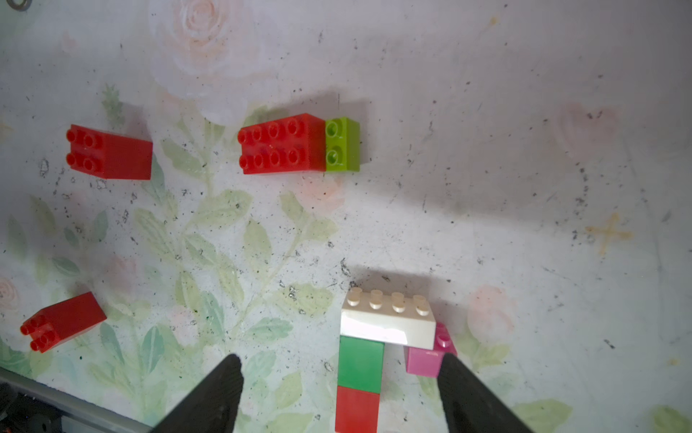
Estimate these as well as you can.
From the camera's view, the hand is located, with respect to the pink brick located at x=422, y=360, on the left.
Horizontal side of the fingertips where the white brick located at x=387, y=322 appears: right
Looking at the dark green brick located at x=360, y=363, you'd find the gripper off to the left in this shot.
